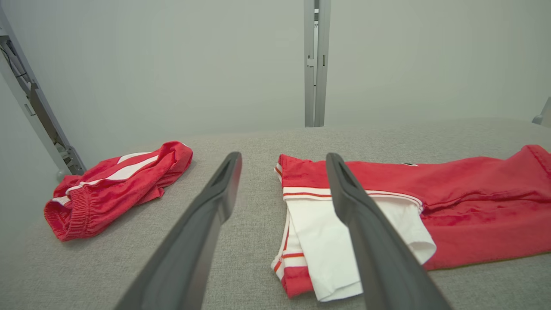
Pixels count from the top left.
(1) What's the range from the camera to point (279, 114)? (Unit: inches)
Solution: 32.1
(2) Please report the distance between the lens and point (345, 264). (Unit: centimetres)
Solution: 19.5
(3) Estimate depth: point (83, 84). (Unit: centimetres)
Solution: 74.0
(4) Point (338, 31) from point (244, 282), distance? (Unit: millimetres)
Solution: 739
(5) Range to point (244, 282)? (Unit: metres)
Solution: 0.206
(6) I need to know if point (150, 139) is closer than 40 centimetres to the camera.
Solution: no
